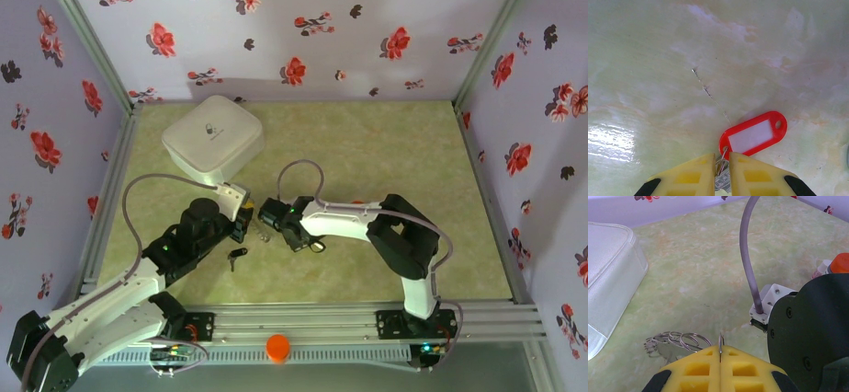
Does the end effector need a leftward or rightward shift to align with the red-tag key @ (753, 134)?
right

